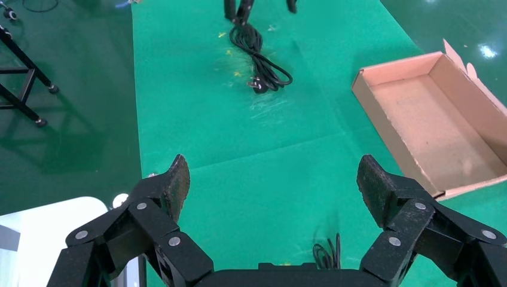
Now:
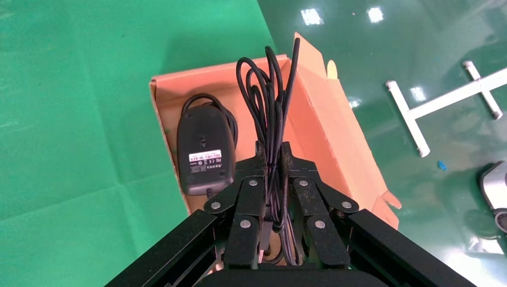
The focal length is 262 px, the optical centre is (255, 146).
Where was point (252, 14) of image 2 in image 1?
[401, 37]
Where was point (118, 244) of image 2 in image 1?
[350, 164]
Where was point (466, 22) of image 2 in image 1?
out of view
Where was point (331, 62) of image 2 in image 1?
[469, 64]
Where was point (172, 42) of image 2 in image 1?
[355, 58]
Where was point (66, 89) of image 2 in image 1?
[305, 84]
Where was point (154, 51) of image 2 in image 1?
[346, 63]
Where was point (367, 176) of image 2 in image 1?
out of view
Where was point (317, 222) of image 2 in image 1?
on the gripper
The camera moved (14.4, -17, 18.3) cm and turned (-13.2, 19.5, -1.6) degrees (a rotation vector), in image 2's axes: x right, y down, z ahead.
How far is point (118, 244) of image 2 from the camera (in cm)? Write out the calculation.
Same point in image 1: (350, 164)
Lens distortion: small
Corrected for the turn = (350, 164) rotated by (13.2, -19.5, 1.6) degrees = (257, 105)
Disparity in x = 257 - 118 = 139 px
Pixels from centre = 257 - 255 = 2 px
Depth = (focal length × move right - pixels from centre × move ahead) / disparity = (262 × 14.4 - 2 × 18.3) / 139 = (3772.8 - 36.6) / 139 = 3736.2 / 139 = 26.9 cm
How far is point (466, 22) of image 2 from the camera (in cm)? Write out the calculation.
Same point in image 1: out of view, so can't triangulate
Depth by eye ≈ 179.3 cm
